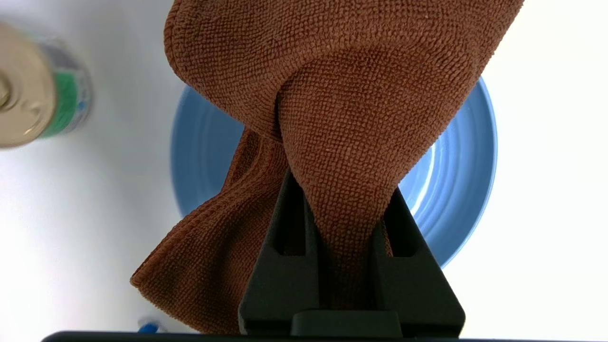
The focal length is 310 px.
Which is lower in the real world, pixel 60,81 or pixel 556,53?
Pixel 556,53.
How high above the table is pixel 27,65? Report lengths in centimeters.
4 centimeters.
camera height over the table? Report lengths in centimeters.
22 centimeters.
